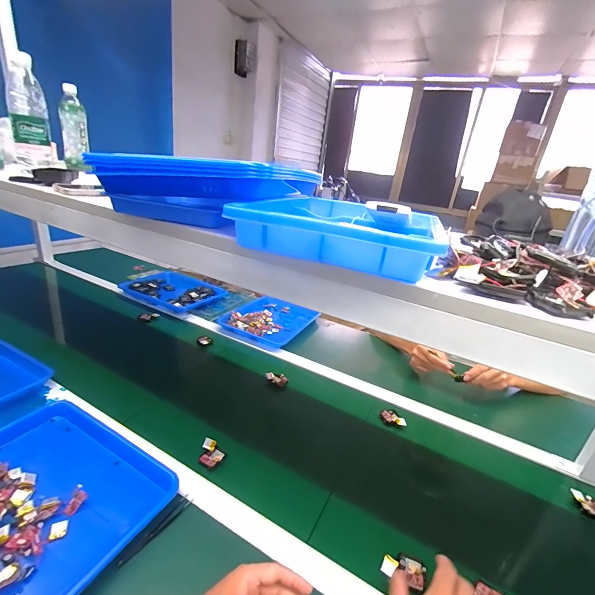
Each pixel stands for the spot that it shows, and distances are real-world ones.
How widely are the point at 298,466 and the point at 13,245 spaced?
70.41 inches

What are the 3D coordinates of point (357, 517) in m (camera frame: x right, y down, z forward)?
(0.098, 0.357, 0.523)

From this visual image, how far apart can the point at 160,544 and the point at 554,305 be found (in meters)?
0.555

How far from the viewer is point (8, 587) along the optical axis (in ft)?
1.233

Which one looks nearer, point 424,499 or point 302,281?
point 302,281

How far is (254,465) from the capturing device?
0.568 m

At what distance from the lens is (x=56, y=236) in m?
1.595

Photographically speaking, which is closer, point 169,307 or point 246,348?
point 246,348

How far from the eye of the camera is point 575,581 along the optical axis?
0.626m

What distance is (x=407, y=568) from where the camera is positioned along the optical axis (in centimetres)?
44.5

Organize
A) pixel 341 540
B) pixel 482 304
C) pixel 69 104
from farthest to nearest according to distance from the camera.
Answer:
pixel 69 104
pixel 341 540
pixel 482 304

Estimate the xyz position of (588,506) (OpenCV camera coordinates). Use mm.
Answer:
(509, 365, 564)

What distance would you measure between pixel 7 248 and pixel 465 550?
230.6cm

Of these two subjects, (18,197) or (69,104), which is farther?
(69,104)

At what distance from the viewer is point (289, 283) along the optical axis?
34.2cm

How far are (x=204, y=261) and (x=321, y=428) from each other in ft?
1.855

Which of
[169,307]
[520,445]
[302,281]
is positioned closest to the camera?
[302,281]

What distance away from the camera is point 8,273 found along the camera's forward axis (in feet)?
4.142

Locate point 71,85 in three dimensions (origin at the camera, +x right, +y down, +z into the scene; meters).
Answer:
(-0.572, -0.535, 0.815)

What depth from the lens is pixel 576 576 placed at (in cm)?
62.7

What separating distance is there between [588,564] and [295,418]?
624mm

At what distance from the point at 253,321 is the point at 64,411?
0.527 m

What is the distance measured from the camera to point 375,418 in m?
0.719
